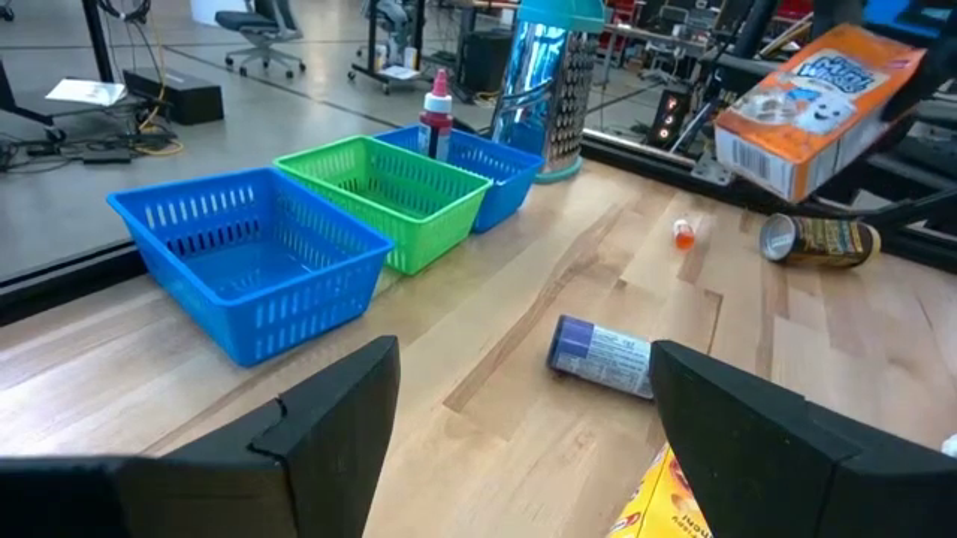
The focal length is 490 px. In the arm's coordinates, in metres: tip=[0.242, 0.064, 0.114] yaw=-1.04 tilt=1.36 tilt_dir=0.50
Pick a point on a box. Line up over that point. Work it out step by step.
Box: at (663, 514)
Where the gripper would land: below the image
Error right in the image ≈ 0.090 m
Error up in the image ≈ 0.045 m
Image right, in the arm's axes = (cos(yaw), sin(yaw)) = (cos(-1.04), sin(-1.04)) = (0.506, -0.862)
Image up, in the arm's axes = (-sin(yaw), cos(yaw)) = (0.862, 0.506)
Move = error right × image right + error up × image up = 0.090 × (0.506, -0.862) + 0.045 × (0.862, 0.506) = (0.084, -0.055) m
New position = tip + move = (0.242, 0.064) + (0.084, -0.055) = (0.326, 0.009) m
Length of the move = √(0.084² + (-0.055)²) = 0.100 m
Lined up before moving (within 0.02 m)? 0.100 ≥ 0.02, so no
